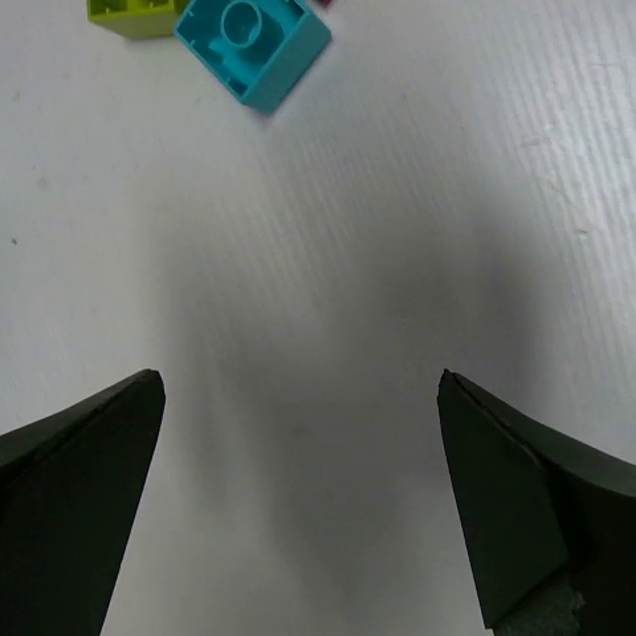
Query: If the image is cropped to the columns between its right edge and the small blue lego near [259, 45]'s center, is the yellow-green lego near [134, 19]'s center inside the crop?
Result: no
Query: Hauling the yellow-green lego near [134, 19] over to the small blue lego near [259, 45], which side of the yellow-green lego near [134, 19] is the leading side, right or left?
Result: right
